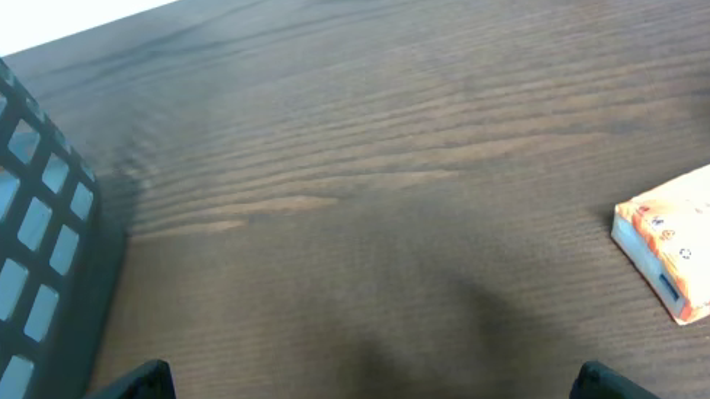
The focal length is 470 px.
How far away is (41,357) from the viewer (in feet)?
0.726

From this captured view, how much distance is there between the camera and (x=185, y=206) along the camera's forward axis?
324 mm

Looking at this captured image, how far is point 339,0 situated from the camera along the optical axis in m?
0.439

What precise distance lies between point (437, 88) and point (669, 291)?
0.195 metres

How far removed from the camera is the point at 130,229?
1.070 ft

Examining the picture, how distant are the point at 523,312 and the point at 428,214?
0.248ft

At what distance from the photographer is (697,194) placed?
198mm

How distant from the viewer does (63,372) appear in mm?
235

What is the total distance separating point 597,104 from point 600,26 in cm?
7.7

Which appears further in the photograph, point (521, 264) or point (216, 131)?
point (216, 131)

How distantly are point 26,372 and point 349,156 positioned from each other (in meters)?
0.205

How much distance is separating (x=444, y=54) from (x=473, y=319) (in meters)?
0.207

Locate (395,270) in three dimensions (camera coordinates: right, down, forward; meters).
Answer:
(0.021, 0.037, 0.249)

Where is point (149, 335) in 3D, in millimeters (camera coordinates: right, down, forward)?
(-117, 77, 267)

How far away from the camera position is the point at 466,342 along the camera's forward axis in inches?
8.42

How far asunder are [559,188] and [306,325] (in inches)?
6.03

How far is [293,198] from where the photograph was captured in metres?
0.302

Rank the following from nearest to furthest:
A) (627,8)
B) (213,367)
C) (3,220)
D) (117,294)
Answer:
(3,220), (213,367), (117,294), (627,8)

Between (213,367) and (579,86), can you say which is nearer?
(213,367)

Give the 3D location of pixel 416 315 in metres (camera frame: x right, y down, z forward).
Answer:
(0.031, 0.057, 0.230)

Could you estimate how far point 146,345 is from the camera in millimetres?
263

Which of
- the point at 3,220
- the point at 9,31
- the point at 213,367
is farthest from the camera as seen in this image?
the point at 9,31

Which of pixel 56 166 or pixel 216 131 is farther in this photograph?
pixel 216 131
